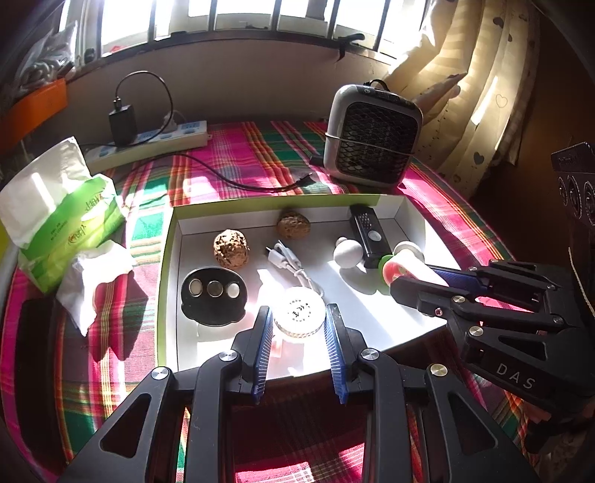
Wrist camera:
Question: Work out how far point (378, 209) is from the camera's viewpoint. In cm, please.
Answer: Around 23.9 cm.

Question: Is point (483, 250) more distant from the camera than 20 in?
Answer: No.

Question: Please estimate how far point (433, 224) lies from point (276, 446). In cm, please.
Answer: It comes to 30.3 cm.

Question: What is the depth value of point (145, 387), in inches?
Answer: Around 2.1 in.

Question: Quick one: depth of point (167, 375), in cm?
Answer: I'd estimate 6.2 cm.

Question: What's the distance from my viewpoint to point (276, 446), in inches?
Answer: 4.1 in, roughly.

